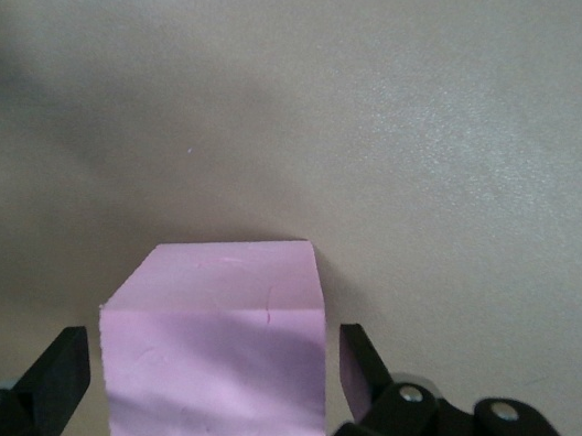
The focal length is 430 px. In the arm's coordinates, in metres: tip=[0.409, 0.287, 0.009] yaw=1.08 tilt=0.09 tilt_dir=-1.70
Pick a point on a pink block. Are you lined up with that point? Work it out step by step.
Pink block: pixel (213, 351)
Spot straight below the gripper: (214, 330)
Offset right in the picture ≈ 0.007 m
Offset up in the picture ≈ 0.017 m, ignoring height (the point only appears below the landing spot because of the viewpoint)
Picture right, in the arm's axes = (cos(yaw), sin(yaw)) = (cos(1.08), sin(1.08)) = (0.471, 0.882)
Picture up, in the arm's axes = (-sin(yaw), cos(yaw)) = (-0.882, 0.471)
Move = offset right × picture right + offset up × picture up = 0.007 × (0.471, 0.882) + 0.017 × (-0.882, 0.471) = (-0.012, 0.014) m
Goal = tip + move = (0.409, 0.287) + (-0.012, 0.014) = (0.397, 0.301) m
Length of the move = √((-0.012)² + 0.014²) = 0.018 m
Lined up (within 0.02 m)? 0.018 < 0.02, so yes
